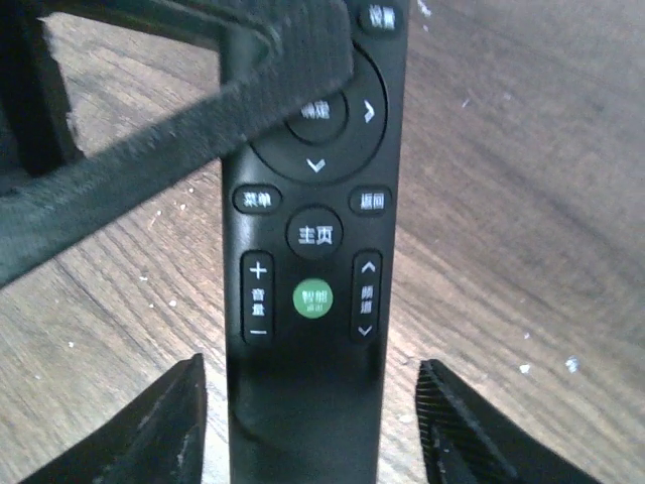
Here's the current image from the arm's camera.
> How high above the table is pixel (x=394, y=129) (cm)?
15.1 centimeters.
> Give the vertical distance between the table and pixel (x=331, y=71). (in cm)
16.5 centimeters.
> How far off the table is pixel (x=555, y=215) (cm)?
0.0 centimeters.
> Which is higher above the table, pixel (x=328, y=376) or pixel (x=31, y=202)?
Pixel (x=31, y=202).
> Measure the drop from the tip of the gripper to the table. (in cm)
13.2 centimeters.
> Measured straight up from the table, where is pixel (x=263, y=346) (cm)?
14.2 centimeters.
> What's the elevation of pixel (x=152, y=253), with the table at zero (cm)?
0.0 centimeters.
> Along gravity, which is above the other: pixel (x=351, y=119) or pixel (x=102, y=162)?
Pixel (x=102, y=162).
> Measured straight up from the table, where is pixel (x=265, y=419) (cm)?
13.5 centimeters.
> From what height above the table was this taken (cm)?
23.0 centimeters.
